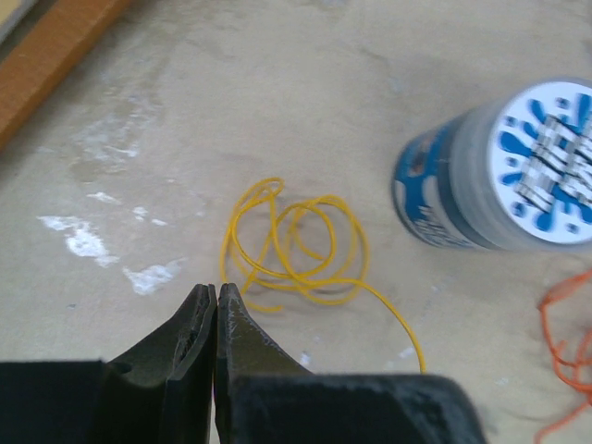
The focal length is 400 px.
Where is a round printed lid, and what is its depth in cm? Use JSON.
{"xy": [555, 150], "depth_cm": 14.1}
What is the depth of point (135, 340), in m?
0.20
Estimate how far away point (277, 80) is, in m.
0.20
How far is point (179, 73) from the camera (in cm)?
20.1
